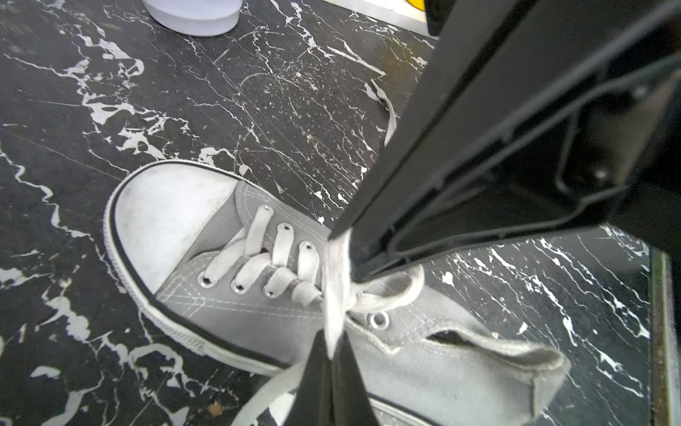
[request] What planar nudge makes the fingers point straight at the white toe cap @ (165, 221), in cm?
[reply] 8.5 centimeters to the left / 2.7 centimeters up.
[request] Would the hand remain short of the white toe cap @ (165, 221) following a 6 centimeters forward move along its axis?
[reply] No.
